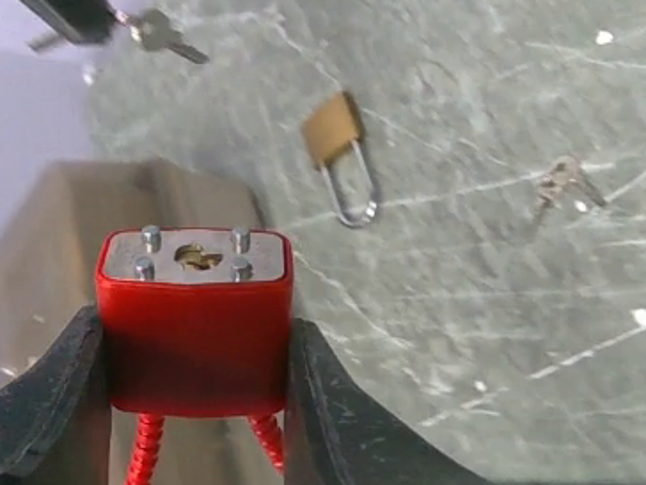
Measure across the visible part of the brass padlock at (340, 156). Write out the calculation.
True span ≈ 11.2 cm
Endpoints: (323, 103), (363, 224)
Apparent span = √((363 - 323)² + (224 - 103)²) = 127 px
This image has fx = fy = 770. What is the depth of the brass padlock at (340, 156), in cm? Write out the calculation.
Depth = focal length × true span / apparent span = 770 × 11.2 / 127 = 67.9 cm
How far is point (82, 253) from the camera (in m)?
0.613
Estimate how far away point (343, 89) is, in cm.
66.4
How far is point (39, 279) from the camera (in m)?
0.639
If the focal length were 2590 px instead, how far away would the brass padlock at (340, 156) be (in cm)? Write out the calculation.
Depth = focal length × true span / apparent span = 2590 × 11.2 / 127 = 228.4 cm
